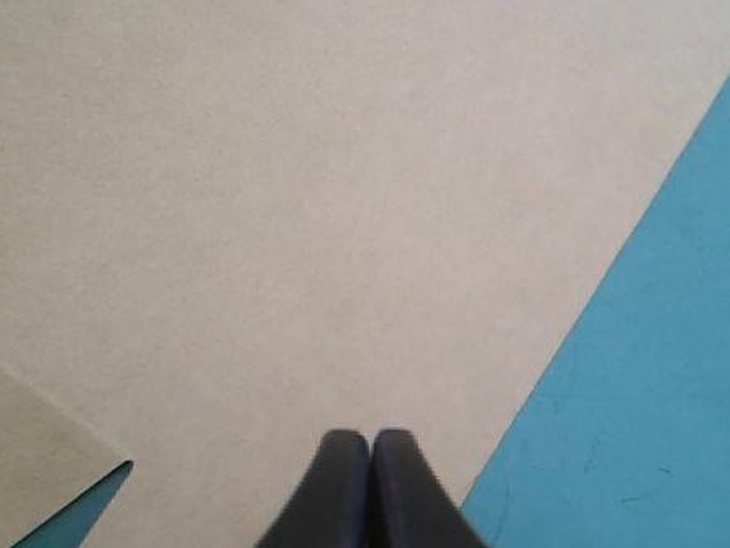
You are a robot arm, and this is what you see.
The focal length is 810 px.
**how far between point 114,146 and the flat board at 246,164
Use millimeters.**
roughly 49 millimeters

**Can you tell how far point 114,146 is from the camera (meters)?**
It's 0.300 meters away.

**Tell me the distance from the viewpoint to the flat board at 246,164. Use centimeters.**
I'd say 30.3 centimeters.

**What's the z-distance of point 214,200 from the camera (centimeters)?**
Roughly 29.8 centimeters.

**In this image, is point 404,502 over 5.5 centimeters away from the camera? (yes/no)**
Yes.

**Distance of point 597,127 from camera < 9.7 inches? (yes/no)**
No.

